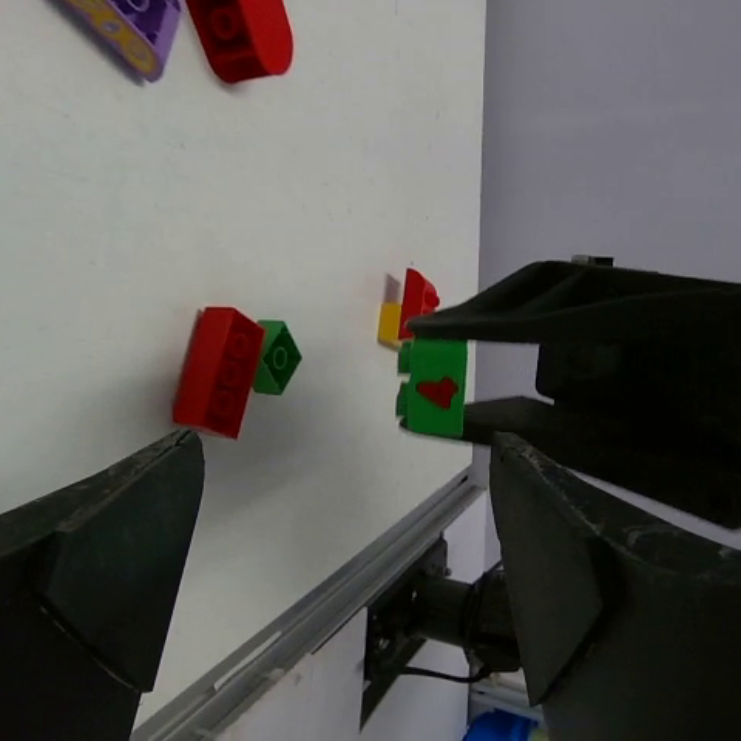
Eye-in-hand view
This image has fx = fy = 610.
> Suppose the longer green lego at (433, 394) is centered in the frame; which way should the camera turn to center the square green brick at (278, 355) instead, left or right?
left
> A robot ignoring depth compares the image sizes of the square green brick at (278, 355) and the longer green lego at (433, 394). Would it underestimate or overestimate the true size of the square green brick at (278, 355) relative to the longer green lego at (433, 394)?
underestimate
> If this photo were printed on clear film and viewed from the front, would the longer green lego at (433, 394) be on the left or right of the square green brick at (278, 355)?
right
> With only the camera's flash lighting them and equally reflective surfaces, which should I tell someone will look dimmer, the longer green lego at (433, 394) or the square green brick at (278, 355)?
the square green brick
